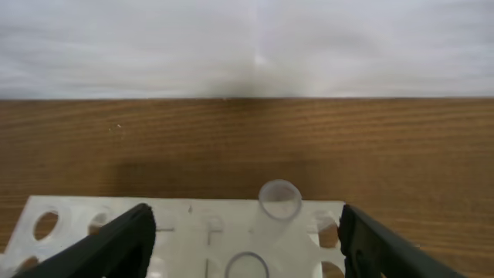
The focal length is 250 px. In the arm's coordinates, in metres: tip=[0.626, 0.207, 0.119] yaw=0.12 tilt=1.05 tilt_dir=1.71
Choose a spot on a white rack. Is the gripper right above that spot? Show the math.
White rack: at (77, 220)
Spot straight below the gripper: (248, 239)
Offset right in the picture ≈ -0.094 m
Offset up in the picture ≈ 0.007 m
Picture right, in the arm's axes = (cos(yaw), sin(yaw)) = (cos(0.12), sin(0.12)) = (0.993, 0.120)
Picture up, in the arm's axes = (-sin(yaw), cos(yaw)) = (-0.120, 0.993)
Move = offset right · picture right + offset up · picture up = -0.094 · (0.993, 0.120) + 0.007 · (-0.120, 0.993) = (-0.094, -0.004) m
Goal = tip + move = (0.626, 0.207) + (-0.094, -0.004) = (0.532, 0.203) m
Distance to move = √((-0.094)² + (-0.004)²) = 0.094 m
Lined up (within 0.02 m)? 0.094 ≥ 0.02, so no
